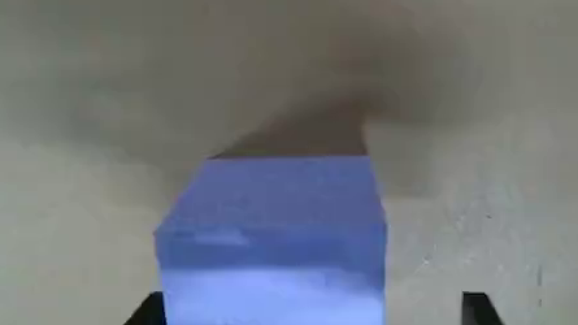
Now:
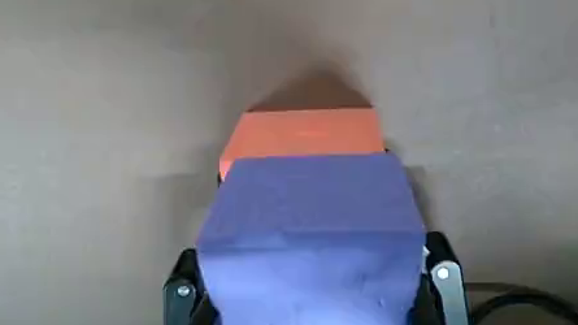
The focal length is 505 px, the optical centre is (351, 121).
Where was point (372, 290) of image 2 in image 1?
moved
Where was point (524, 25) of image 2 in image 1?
[574, 287]
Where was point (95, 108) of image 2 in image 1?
out of view
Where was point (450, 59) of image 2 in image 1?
hidden
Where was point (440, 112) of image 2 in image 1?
out of view
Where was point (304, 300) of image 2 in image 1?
moved
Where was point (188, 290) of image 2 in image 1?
moved
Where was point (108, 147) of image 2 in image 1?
out of view
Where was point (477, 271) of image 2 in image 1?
out of view
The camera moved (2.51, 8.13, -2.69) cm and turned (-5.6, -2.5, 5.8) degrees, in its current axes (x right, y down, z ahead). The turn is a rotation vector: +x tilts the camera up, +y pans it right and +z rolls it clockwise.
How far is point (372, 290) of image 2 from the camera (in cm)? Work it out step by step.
Same point in image 1: it moved, so can't triangulate
Estimated depth ≈ 13.2 cm
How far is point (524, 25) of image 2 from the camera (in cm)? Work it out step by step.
Same point in image 1: (574, 287)
Lens distortion: small
Without the rotation = (574, 287) rotated by (5.6, 2.5, -5.8) degrees = (608, 213)
Shift in y = 213 - 25 = 188 px
Pixels from centre = 213 - 121 = 92 px
Depth = (focal length × move down - pixels from centre × move ahead) / shift = (505 × 8.13 - 92 × (-2.69)) / 188 = (4105.65 - (-247.48)) / 188 = 4353.13 / 188 = 23.2 cm
